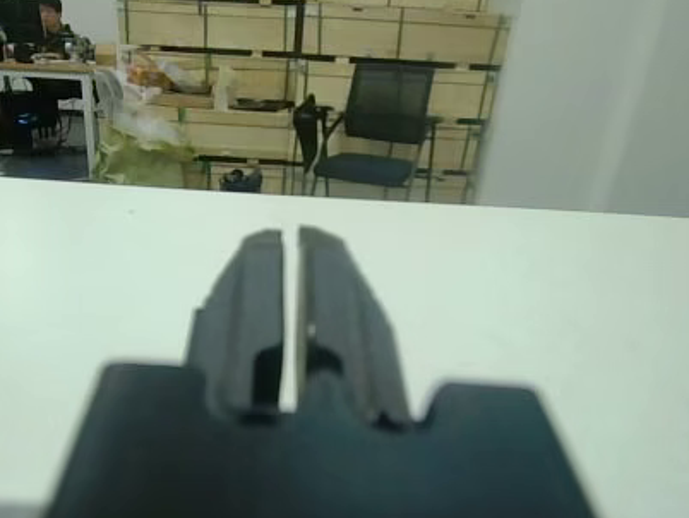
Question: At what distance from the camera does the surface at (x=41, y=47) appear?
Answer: approx. 3.41 metres

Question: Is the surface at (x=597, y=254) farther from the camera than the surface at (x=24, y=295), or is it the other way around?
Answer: the surface at (x=597, y=254)

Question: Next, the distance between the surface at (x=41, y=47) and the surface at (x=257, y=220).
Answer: approx. 3.82 metres

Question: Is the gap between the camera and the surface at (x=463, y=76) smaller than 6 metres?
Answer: yes

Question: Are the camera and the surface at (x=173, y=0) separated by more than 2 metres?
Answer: yes

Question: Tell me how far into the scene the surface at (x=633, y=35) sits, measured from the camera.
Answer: approx. 2.69 metres

